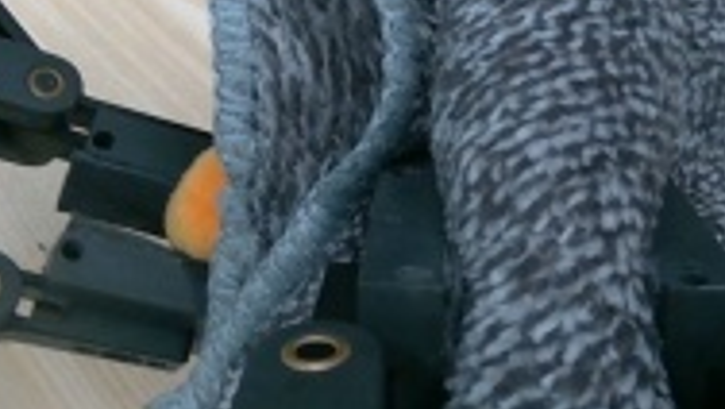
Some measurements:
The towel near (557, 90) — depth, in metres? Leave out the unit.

0.077

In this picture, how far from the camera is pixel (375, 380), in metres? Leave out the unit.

0.067

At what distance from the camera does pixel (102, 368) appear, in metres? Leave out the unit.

0.232

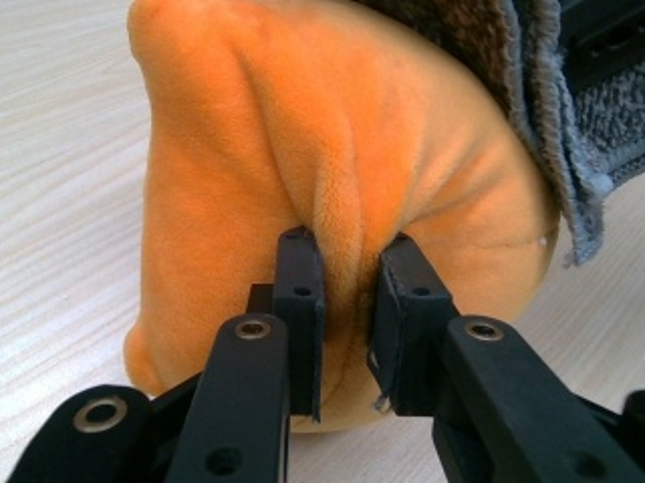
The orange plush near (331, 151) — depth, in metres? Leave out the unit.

0.087

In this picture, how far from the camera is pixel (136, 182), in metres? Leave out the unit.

0.220

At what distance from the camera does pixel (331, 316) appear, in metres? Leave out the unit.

0.096

